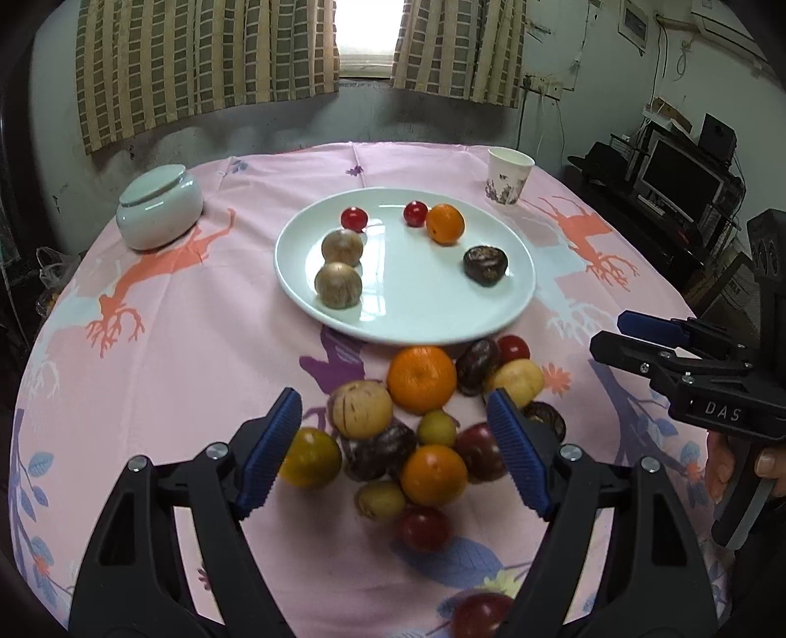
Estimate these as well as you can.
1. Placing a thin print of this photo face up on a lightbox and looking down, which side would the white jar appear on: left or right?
Left
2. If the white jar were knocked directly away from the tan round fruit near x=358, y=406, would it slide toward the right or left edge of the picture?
Left
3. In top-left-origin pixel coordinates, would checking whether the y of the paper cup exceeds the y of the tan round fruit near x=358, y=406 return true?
No
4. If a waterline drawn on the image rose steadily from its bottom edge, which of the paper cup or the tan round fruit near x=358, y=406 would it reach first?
The tan round fruit
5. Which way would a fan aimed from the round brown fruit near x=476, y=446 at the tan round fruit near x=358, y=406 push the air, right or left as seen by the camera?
Left
